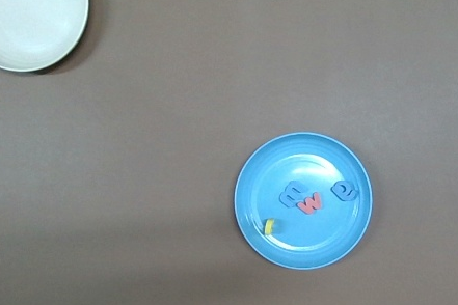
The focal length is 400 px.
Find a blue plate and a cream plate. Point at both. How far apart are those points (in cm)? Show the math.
Blue plate: pixel (303, 248), depth ≈ 60.2 cm
Cream plate: pixel (21, 5), depth ≈ 57.7 cm
Offset in the image plane ≈ 54.2 cm
Depth offset = 60.2 - 57.7 = 2.5 cm
Distance = √(offset in the image plane² + depth offset²) = √(54.2² + 2.5²) = 54.3 cm
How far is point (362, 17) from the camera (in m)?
0.575
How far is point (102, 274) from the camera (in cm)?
61.5
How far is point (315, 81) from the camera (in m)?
0.585
